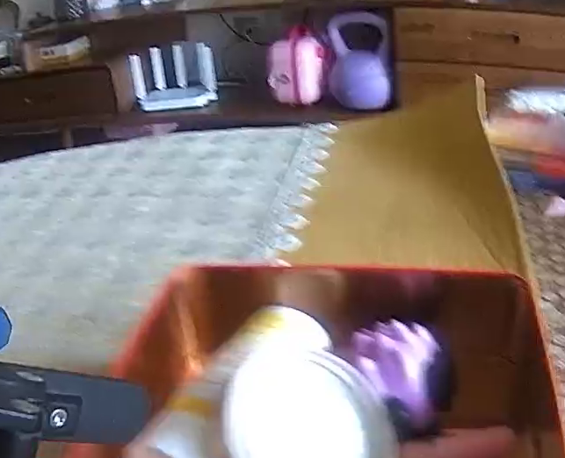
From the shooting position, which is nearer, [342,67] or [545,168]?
[545,168]

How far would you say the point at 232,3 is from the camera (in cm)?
179.0

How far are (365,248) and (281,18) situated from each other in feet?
5.54

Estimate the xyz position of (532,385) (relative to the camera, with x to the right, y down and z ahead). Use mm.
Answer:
(113, 69, 275)

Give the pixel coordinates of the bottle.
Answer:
(213, 413)

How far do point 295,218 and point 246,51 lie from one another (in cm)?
167.2

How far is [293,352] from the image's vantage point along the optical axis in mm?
289

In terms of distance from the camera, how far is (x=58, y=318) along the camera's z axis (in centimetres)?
42.9

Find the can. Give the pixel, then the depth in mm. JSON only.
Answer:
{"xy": [310, 444], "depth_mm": 240}

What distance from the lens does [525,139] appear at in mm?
529

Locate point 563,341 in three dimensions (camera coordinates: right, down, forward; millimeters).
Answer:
(165, 63, 356)

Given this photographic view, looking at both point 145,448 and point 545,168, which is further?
point 545,168

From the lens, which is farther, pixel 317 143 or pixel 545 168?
pixel 317 143

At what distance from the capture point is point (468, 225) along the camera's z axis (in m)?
0.48

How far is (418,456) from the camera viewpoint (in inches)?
10.18

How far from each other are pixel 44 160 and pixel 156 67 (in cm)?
136.7

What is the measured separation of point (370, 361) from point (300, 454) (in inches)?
2.25

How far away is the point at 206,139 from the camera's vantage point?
704mm

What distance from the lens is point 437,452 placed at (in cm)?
25.9
